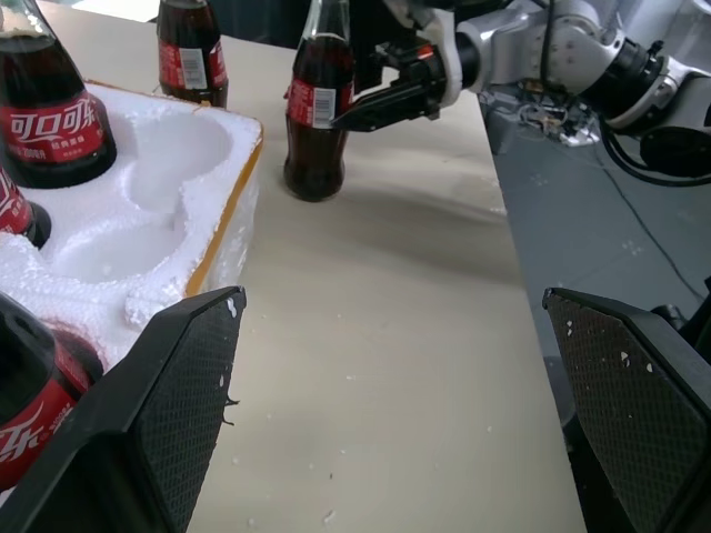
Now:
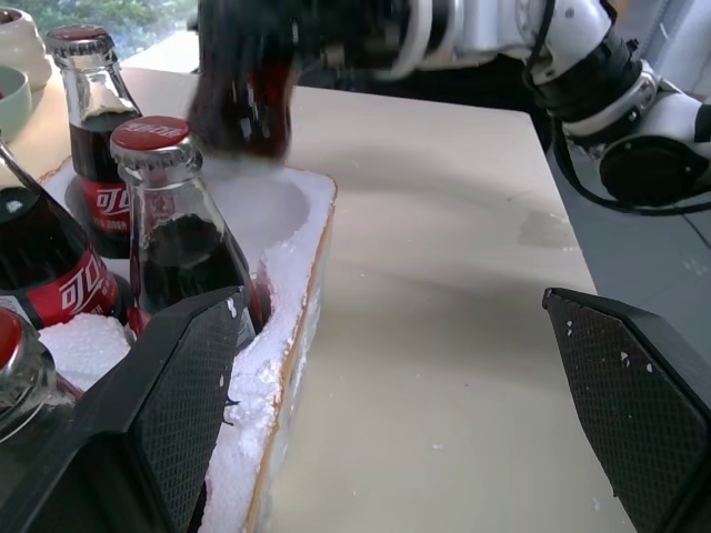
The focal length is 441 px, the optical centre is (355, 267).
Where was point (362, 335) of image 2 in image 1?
[288, 278]
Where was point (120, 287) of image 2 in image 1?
[35, 213]
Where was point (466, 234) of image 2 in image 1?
[399, 191]
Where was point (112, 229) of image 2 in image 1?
[30, 158]
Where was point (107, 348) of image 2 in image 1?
[12, 261]
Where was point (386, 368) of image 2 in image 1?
[308, 307]
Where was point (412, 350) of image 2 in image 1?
[335, 292]
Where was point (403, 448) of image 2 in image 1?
[318, 378]
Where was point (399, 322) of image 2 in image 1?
[325, 267]
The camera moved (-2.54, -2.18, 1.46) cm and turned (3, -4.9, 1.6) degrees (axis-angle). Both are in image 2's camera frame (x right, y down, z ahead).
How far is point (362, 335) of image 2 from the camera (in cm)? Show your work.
In image 1: (288, 278)
Lens distortion: small
Without the rotation = (288, 278) rotated by (-3, 4.9, -1.6) degrees = (327, 302)
Shift in x = 327 − 362 = -35 px
Pixels from centre = 327 − 355 = -28 px
Depth = (focal length × move right − pixels from centre × move ahead) ÷ shift = (441 × (-2.54) − (-28) × 1.46) ÷ (-35) = (-1120.14 − (-40.88)) ÷ (-35) = -1079.26 ÷ (-35) = 30.8 cm
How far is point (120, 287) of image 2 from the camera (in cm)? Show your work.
In image 1: (35, 213)
Lens distortion: small
Without the rotation = (35, 213) rotated by (-3, 4.9, -1.6) degrees = (90, 247)
Shift in y = 247 − 287 = -40 px
Pixels from centre = 247 − 267 = -20 px
Depth = (focal length × move down − pixels from centre × move ahead) ÷ shift = (441 × (-2.18) − (-20) × 1.46) ÷ (-40) = (-961.38 − (-29.2)) ÷ (-40) = -932.18 ÷ (-40) = 23.3 cm
